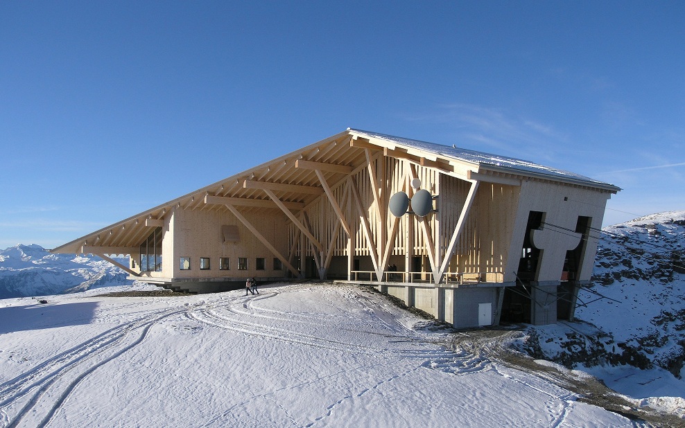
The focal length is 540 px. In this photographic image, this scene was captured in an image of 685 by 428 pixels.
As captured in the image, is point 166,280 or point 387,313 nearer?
point 387,313

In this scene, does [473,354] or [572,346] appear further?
[572,346]

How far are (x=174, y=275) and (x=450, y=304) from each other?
56.2ft

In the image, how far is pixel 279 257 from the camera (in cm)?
3597

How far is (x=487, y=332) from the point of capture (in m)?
24.2

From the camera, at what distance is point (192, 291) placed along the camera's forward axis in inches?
1328

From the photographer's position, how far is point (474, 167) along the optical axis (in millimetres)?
22734

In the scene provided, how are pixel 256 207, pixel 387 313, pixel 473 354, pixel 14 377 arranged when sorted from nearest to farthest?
pixel 14 377 < pixel 473 354 < pixel 387 313 < pixel 256 207

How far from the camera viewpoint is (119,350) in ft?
55.9

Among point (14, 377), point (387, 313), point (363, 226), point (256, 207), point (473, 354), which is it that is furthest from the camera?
point (256, 207)

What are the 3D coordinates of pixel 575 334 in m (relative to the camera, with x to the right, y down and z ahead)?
(11.77, 6.10, 27.38)

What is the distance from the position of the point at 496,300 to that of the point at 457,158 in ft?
25.0

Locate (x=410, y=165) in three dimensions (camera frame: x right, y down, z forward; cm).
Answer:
(345, -247, 2739)

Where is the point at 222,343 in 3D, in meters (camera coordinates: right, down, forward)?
(-3.95, 4.25, 17.83)

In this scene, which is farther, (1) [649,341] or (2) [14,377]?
(1) [649,341]

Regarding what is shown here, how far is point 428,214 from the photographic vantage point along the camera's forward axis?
85.7 feet

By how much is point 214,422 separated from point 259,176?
787 inches

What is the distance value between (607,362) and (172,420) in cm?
2175

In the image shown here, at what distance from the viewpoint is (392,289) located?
2816 centimetres

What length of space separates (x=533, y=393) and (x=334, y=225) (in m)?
19.6

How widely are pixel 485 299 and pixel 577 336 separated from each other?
215 inches

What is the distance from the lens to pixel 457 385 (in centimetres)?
1595

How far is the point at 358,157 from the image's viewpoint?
3102 cm
